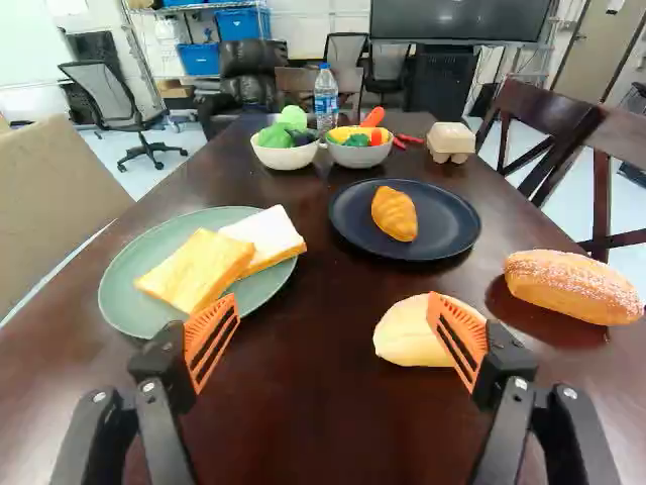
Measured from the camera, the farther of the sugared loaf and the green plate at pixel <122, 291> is the green plate.
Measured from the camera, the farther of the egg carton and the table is the egg carton.
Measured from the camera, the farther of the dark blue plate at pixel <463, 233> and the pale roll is the dark blue plate.
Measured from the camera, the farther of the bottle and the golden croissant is the bottle.
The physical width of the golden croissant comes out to 3 inches.
